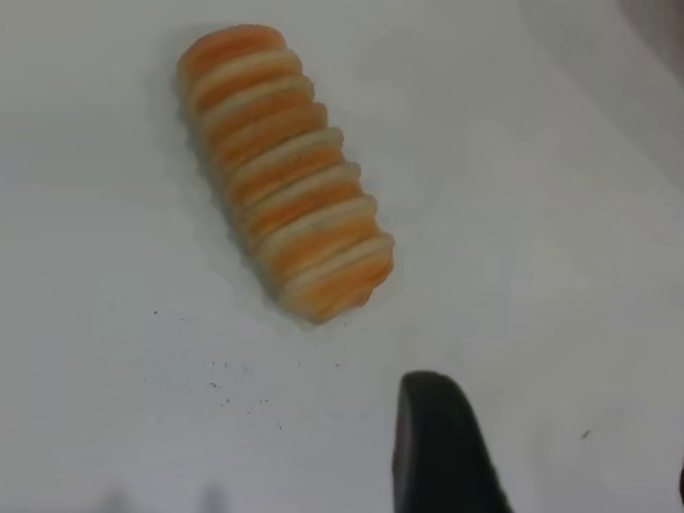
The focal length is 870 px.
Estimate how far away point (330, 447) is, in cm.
35.1
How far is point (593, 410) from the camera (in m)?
0.381
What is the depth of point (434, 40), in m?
0.440
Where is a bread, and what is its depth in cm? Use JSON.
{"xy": [300, 209], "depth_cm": 35.0}
